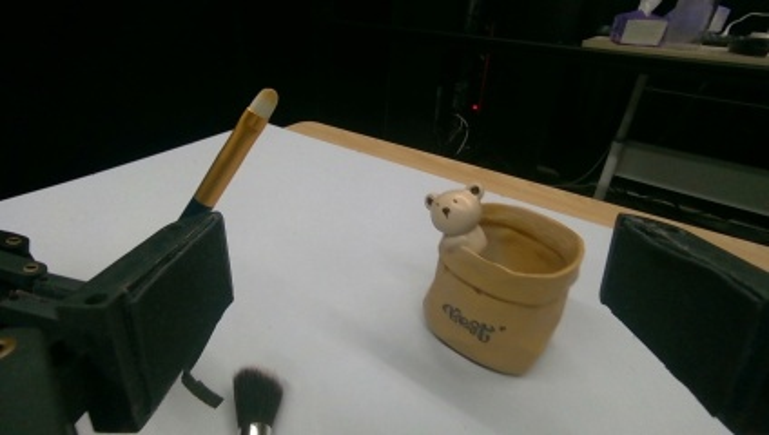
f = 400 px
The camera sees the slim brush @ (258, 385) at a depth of 20.8 cm.
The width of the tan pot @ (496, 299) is 7.0 cm.
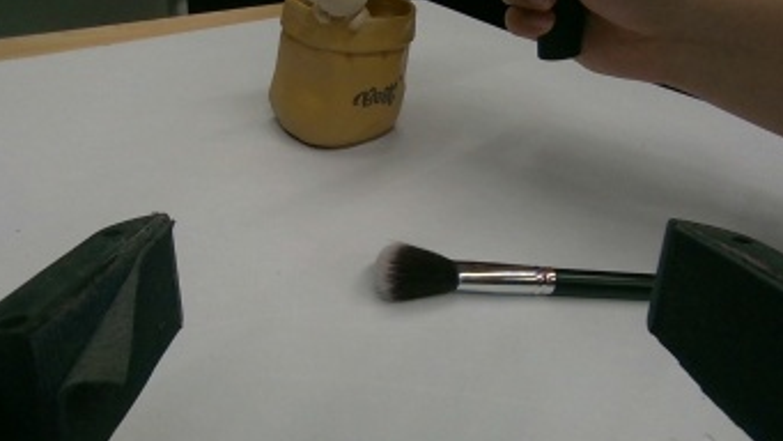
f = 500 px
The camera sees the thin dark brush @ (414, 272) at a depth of 20.8 cm.
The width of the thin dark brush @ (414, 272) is 2.0 cm.
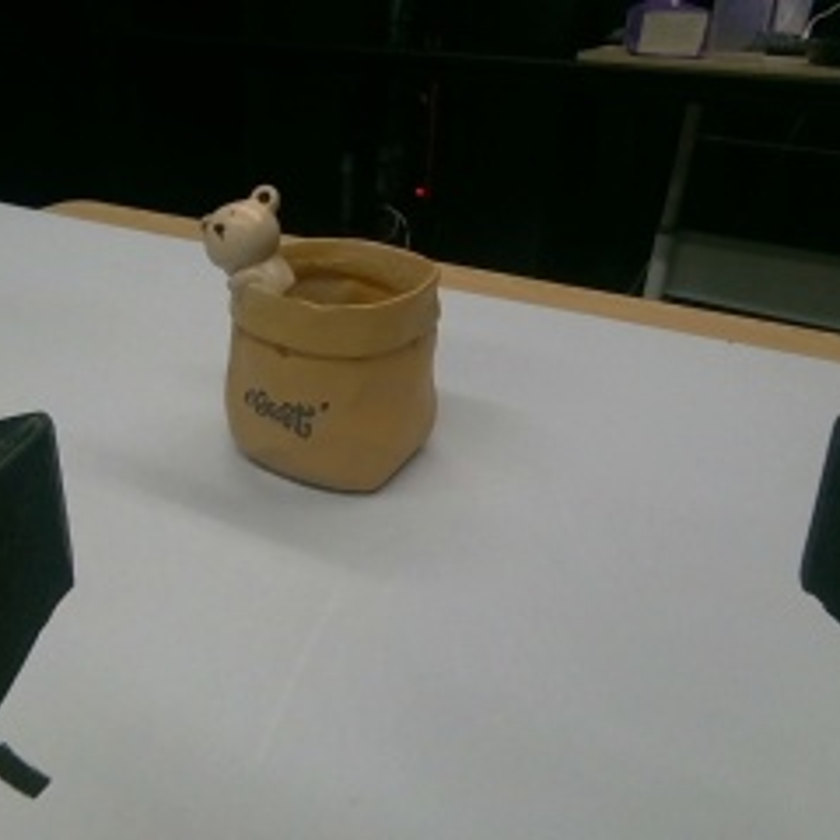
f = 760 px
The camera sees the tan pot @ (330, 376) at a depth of 26.3 cm.
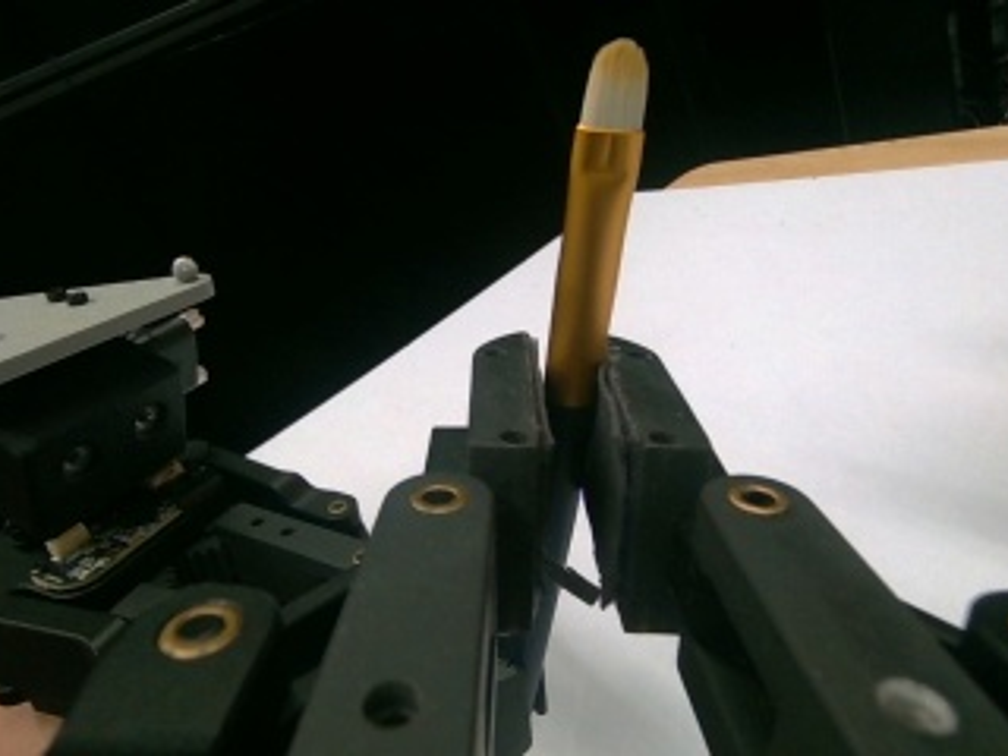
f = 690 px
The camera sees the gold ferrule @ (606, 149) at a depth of 8.9 cm.
